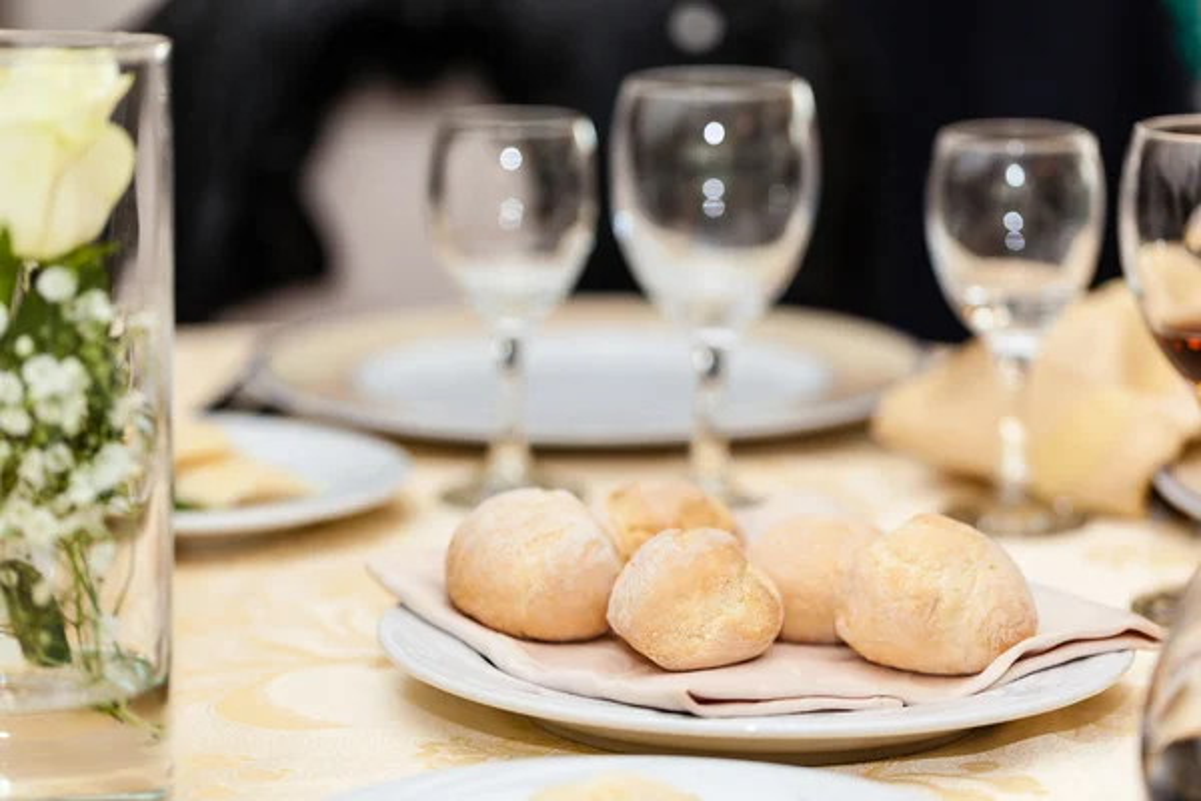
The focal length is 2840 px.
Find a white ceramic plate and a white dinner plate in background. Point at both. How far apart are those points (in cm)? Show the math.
White ceramic plate: pixel (733, 733), depth ~ 81.5 cm
White dinner plate in background: pixel (583, 373), depth ~ 150.7 cm
Difference in the image plane ~ 12.0 cm
Depth difference = 150.7 - 81.5 = 69.2 cm
Total distance = sqrt(difference in the image plane**2 + depth difference**2) = sqrt(12.0**2 + 69.2**2) = 70.2 cm
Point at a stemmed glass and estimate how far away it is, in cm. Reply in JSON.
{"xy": [715, 211], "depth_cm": 120.8}
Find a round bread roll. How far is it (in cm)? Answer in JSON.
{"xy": [935, 599], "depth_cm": 86.0}
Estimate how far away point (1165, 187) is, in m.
0.961
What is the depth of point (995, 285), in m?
1.163
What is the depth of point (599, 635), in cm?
91.1
